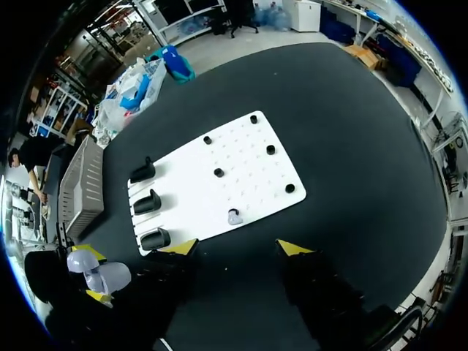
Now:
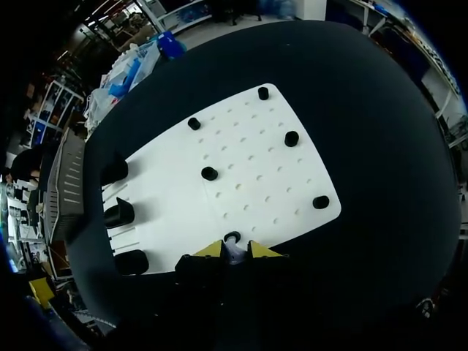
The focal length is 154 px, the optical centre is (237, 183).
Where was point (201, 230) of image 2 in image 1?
[213, 210]
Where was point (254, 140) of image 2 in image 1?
[247, 151]
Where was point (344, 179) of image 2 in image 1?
[309, 174]
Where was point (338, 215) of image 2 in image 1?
[304, 198]
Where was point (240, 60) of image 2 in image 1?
[238, 89]
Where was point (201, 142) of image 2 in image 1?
[212, 153]
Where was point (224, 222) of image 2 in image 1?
[228, 203]
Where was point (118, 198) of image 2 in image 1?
[151, 190]
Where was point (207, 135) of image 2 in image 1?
[216, 148]
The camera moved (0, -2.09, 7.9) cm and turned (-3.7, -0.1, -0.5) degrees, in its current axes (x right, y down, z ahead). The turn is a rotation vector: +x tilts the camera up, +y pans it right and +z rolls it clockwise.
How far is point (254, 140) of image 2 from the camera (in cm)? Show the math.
In image 1: (247, 151)
Lens distortion: small
Corrected for the turn = (247, 151) rotated by (3.7, 0.1, 0.5) degrees = (248, 141)
Disparity in x = 248 - 254 = -6 px, too small to triangulate
Depth by eye: about 14.2 cm
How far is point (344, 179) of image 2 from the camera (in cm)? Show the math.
In image 1: (309, 174)
Lens distortion: too large to triangulate
Depth by eye: about 12.3 cm
